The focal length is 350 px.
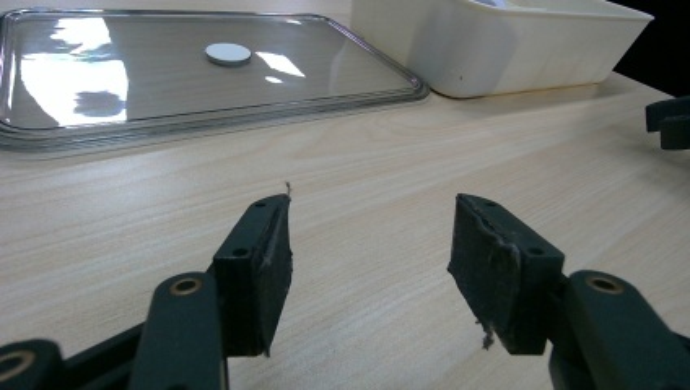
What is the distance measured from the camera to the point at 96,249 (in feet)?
0.446

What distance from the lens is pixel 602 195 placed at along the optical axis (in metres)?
0.242

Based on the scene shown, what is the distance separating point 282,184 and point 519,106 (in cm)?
26.1

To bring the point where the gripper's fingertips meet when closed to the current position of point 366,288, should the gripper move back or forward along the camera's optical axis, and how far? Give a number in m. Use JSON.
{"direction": "forward", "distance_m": 0.035}

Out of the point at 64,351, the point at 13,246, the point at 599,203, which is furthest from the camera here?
the point at 599,203

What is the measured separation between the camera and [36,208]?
0.473 feet

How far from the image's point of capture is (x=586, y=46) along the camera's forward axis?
1.134 ft

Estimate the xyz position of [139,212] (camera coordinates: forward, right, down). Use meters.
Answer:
(0.154, -0.090, 0.007)

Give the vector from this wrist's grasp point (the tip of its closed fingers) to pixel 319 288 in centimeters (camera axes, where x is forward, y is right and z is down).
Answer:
(3.0, -2.0, 3.0)

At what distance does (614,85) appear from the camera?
0.441m

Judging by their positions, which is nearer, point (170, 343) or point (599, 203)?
point (170, 343)

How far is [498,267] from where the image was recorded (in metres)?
0.078

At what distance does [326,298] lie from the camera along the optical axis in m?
0.141

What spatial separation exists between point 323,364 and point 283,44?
11.71 inches

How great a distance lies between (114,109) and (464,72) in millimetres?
253

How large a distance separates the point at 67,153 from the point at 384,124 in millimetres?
188

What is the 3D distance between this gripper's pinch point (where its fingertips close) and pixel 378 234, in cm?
6.0

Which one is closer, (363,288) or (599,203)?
(363,288)

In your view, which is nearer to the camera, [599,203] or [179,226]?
[179,226]

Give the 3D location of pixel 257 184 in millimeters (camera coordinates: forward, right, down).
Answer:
(182, -45, -6)

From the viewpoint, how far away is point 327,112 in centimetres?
25.3

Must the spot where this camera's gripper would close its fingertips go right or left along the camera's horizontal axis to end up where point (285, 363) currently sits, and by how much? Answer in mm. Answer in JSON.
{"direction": "left", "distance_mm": 30}

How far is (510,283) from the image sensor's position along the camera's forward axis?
0.073 m

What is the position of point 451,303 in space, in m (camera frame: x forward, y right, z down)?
(0.151, 0.046, 0.046)

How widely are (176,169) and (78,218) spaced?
0.047 m

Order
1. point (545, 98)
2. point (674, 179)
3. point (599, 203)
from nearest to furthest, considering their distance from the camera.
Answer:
point (599, 203), point (674, 179), point (545, 98)

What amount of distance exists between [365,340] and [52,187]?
0.150 m
